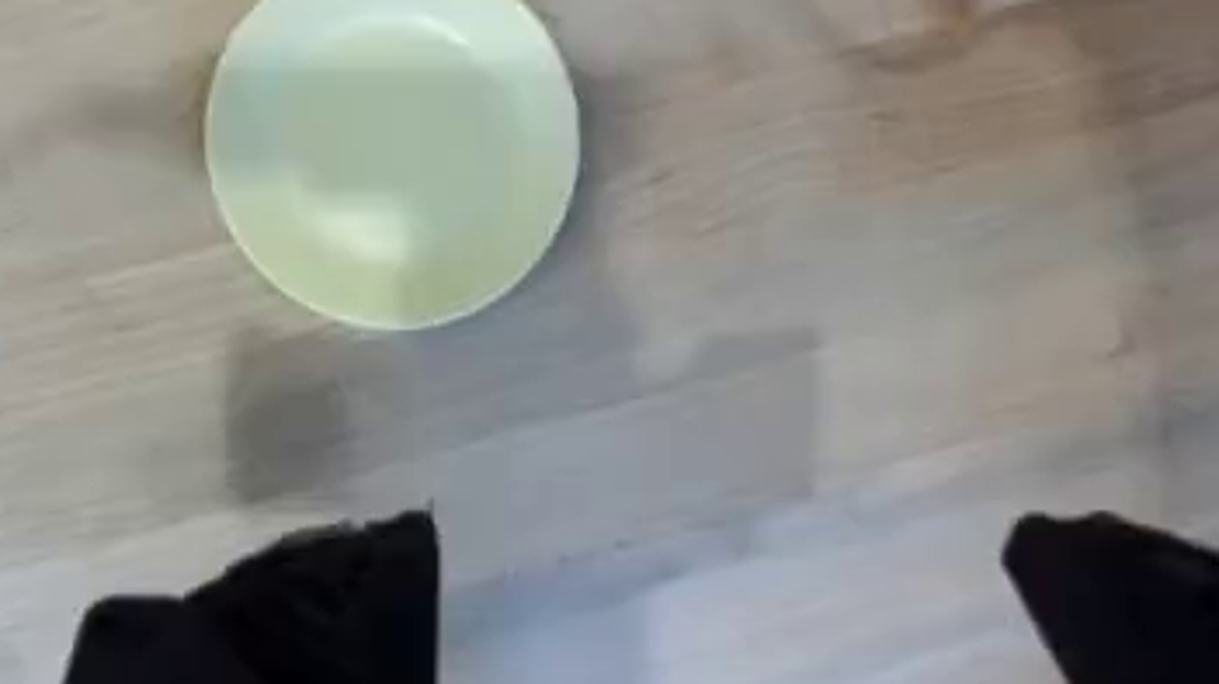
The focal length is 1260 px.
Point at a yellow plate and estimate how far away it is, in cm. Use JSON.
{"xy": [390, 95], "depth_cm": 39.0}
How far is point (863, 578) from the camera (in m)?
0.437
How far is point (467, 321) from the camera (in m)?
0.410
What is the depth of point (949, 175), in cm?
41.5
